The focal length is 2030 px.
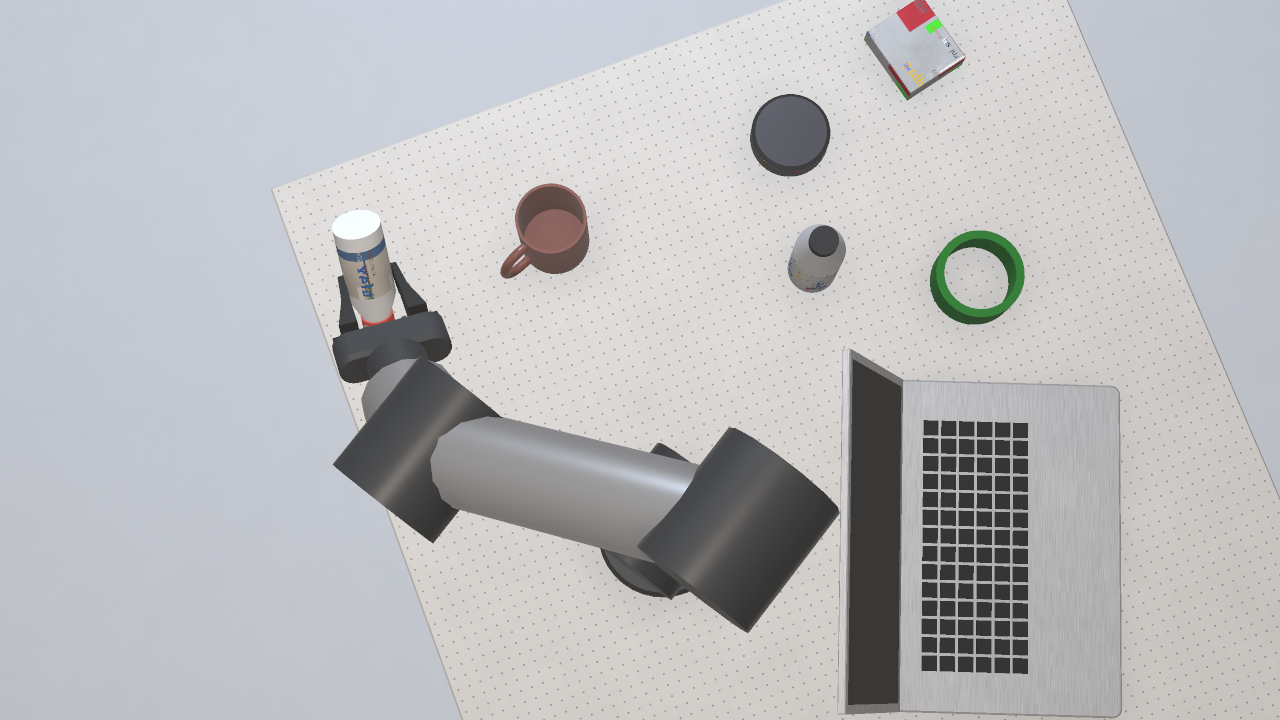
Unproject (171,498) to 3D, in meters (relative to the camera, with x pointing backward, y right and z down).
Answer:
(-3.023, -0.699, 0.207)

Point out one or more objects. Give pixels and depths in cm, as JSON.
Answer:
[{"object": "can", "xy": [790, 135], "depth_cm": 217.3}]

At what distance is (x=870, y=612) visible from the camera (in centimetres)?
200.2

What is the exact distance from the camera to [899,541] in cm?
212.1

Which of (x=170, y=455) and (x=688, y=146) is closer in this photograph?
(x=688, y=146)

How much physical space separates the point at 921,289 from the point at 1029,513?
265mm

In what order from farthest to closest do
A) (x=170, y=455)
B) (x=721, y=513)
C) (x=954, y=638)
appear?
1. (x=170, y=455)
2. (x=954, y=638)
3. (x=721, y=513)

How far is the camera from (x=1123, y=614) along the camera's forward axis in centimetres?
213.1

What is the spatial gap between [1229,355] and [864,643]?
129.8 cm

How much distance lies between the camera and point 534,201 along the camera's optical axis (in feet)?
6.99

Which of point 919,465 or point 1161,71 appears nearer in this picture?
point 919,465

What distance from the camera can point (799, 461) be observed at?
215.6 cm

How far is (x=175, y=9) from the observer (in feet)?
10.29

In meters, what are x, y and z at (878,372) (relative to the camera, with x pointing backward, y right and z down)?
(-2.059, 0.242, 0.013)

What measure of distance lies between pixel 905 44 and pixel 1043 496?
0.51m

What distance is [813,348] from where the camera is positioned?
217.4cm

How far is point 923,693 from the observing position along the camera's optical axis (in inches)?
82.97

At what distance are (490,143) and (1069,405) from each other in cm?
68.4
